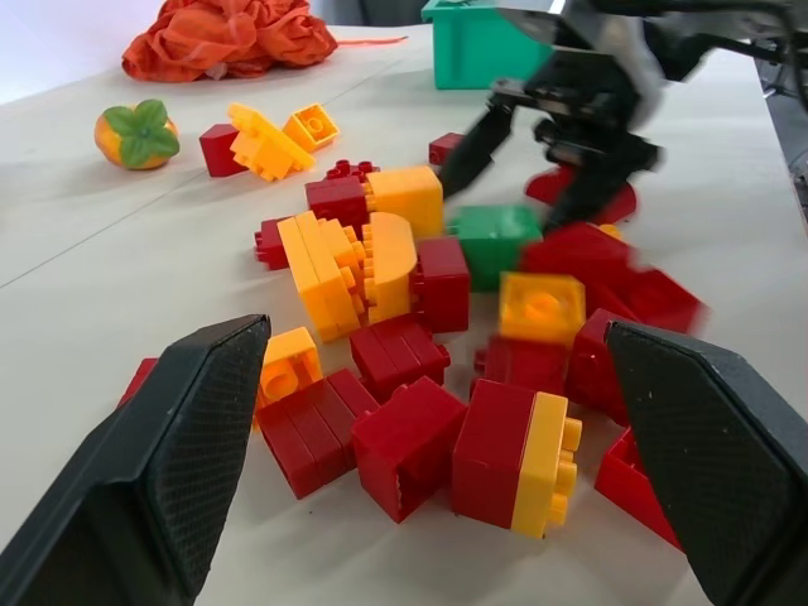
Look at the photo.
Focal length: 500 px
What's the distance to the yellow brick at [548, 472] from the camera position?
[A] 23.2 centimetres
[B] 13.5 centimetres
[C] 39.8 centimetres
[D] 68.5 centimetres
[B]
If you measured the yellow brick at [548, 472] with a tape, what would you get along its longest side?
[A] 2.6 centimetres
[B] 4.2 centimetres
[B]
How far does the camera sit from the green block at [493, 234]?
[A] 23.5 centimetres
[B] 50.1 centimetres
[A]
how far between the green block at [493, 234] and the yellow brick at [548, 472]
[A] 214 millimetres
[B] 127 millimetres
[B]
